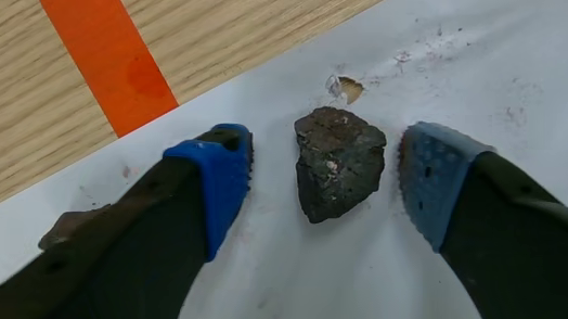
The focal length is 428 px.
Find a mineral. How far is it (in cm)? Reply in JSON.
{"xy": [340, 162], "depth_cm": 10.6}
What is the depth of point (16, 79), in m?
0.12
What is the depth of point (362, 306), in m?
0.13
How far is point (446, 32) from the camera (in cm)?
11.5
